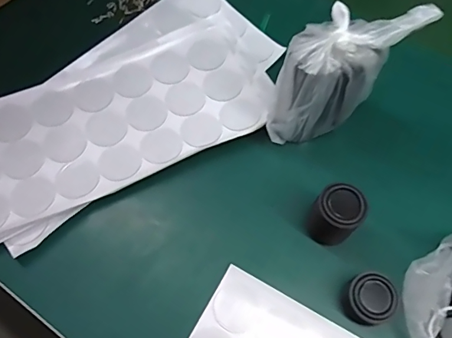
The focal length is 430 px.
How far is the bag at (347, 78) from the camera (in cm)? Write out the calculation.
Edge pixels: (422, 4), (295, 142)
Actual span: about 16.2 cm
Span in pixels = sqrt((422 - 295)^2 + (142 - 4)^2) = 188 px
Distance = focal length * actual span / span in pixels = 430 * 16.2 / 188 = 37.1 cm
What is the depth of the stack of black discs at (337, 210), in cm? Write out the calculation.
Edge pixels: (357, 188), (315, 241)
Actual span: about 5.6 cm
Span in pixels = sqrt((357 - 315)^2 + (241 - 188)^2) = 68 px
Distance = focal length * actual span / span in pixels = 430 * 5.6 / 68 = 35.4 cm
